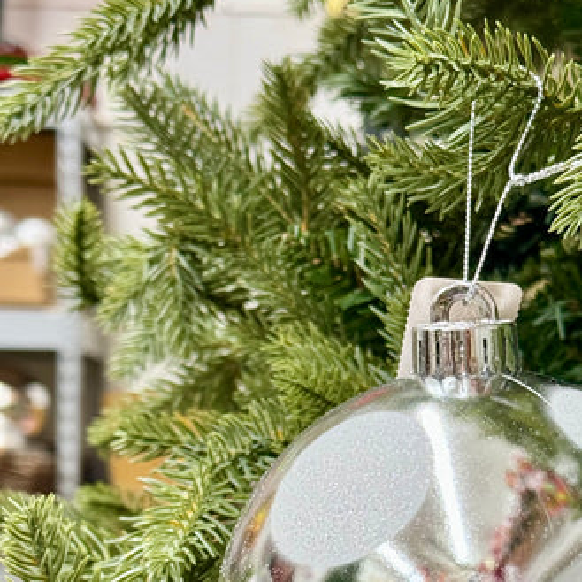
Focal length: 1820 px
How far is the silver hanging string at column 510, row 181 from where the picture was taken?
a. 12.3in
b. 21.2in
a. 12.3in
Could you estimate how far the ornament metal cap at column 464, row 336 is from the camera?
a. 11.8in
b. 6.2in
a. 11.8in
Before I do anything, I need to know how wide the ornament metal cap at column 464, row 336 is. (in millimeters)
17mm
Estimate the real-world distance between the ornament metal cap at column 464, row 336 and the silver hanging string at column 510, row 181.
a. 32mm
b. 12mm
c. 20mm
a. 32mm
